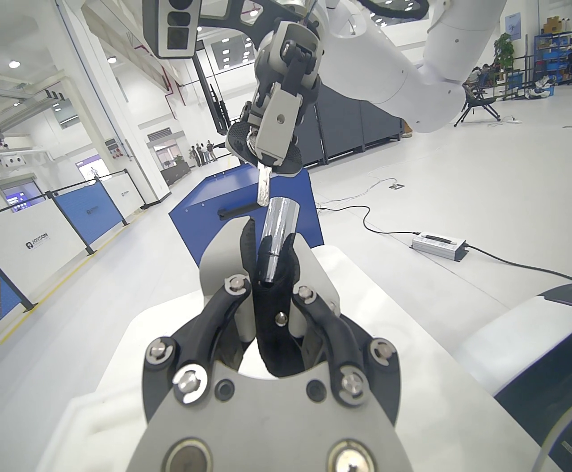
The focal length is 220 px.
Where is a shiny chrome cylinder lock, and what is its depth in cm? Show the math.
Pixel: (275, 223)
Edge pixels: (268, 281), (286, 197)
Size in pixels = sqrt((286 - 268)^2 + (281 - 197)^2) = 86 px
Actual size ≈ 5.0 cm
Distance from the camera = focal length * actual size / size in pixels = 220 * 5.0 / 86 = 12.8 cm
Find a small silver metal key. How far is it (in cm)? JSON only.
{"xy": [262, 188], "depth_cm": 14.5}
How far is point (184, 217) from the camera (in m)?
0.601
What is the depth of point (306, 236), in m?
0.665
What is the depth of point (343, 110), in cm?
371.6
